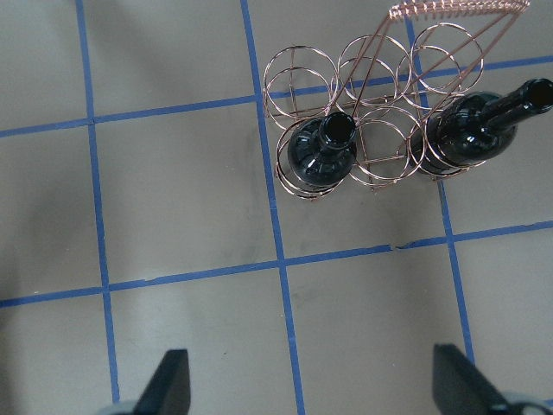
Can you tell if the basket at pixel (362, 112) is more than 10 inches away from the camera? yes
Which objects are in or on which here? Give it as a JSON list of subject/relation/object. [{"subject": "dark bottles", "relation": "in", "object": "wire rack"}, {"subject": "wire rack", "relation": "on", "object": "tiled surface"}]
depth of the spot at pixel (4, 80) 22.6 inches, roughly.
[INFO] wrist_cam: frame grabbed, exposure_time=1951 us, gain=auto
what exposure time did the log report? 1951 us
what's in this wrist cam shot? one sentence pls A copper-coloured wire rack with dark bottles in it stands on a grey tiled surface with blue lines, with dark gripper tips at the bottom edge.
